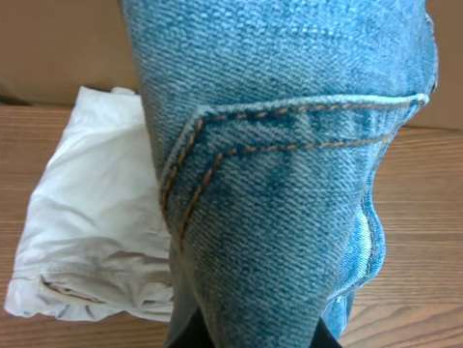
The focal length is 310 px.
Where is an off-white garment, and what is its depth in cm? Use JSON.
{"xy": [92, 269], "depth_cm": 32.5}
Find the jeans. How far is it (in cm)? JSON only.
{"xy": [286, 82], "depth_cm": 6.5}
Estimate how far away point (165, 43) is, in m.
0.064
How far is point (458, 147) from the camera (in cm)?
48.3
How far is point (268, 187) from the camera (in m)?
0.064
